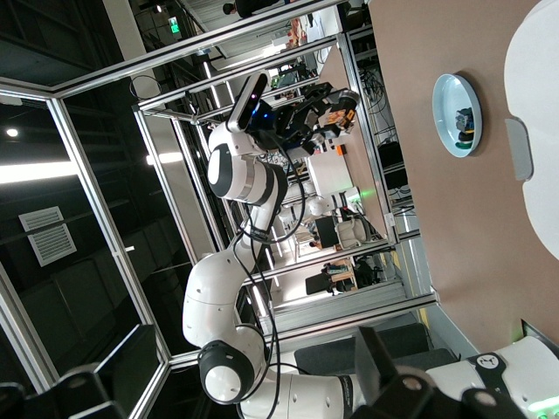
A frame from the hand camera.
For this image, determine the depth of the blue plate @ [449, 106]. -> 30 in.
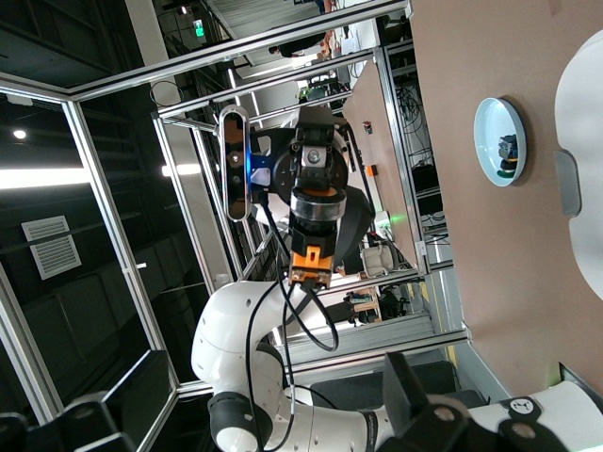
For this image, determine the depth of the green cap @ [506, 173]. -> 28 in.
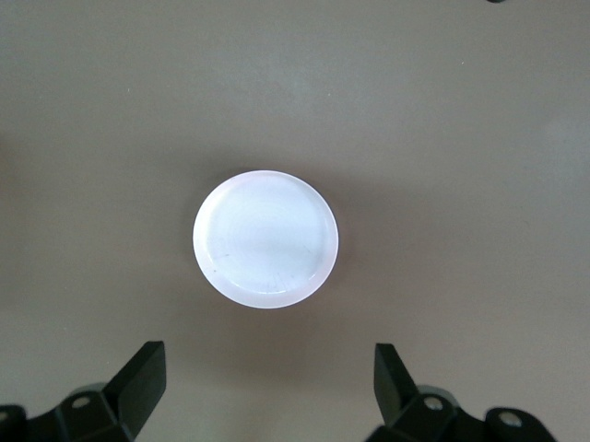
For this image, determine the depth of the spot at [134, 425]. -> 5 in.
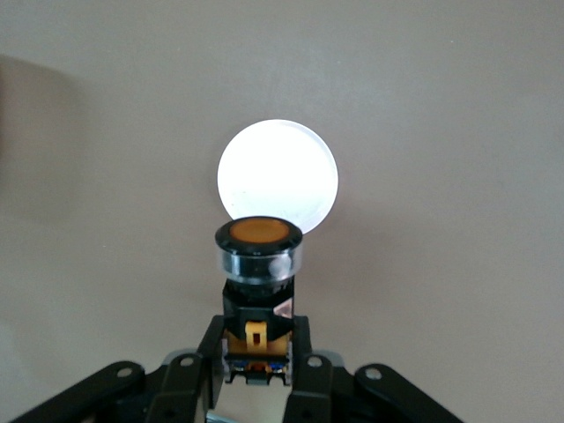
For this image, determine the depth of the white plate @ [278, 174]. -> 21 in.
